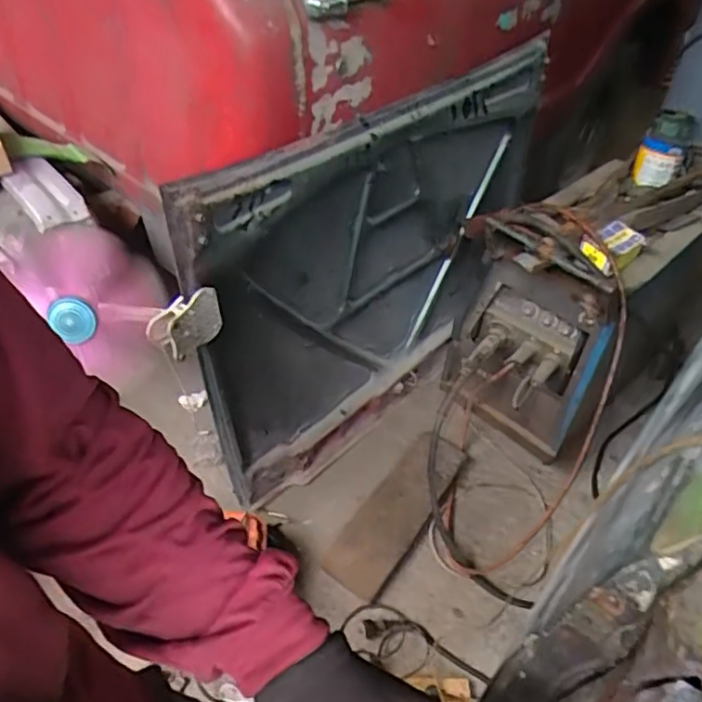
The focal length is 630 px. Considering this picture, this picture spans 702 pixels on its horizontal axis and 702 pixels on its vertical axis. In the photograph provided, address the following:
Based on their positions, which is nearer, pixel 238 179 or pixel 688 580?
pixel 688 580

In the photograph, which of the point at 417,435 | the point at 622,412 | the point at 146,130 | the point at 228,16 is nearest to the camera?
the point at 228,16

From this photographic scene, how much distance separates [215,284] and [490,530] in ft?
3.11

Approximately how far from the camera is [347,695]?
14.90 inches

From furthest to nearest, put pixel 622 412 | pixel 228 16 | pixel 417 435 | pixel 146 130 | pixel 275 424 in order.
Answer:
pixel 622 412 > pixel 417 435 > pixel 275 424 > pixel 146 130 > pixel 228 16

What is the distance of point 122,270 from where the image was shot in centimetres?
113.7

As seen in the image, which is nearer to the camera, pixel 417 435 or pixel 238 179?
pixel 238 179

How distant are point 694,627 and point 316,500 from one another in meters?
1.32

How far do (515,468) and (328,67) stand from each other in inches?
45.69

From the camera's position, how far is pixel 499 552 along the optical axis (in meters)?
1.58

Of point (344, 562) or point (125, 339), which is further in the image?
point (344, 562)

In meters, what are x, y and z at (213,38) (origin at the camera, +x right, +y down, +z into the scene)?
(-0.230, -0.521, 1.056)

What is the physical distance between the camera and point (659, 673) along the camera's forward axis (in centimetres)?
41.2

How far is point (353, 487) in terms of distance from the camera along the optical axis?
5.612 ft

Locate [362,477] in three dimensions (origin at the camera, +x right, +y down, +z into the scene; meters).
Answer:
(0.032, 0.344, 1.723)

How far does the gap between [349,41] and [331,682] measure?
0.98 metres

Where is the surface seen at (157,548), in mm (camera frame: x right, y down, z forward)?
(-118, 120, 386)

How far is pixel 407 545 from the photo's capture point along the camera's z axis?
1549 mm

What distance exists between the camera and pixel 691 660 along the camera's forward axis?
401mm

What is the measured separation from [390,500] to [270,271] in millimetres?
681

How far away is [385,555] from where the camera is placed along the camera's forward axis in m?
1.53

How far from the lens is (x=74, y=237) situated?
1284 mm

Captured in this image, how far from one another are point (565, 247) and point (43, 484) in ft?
3.72
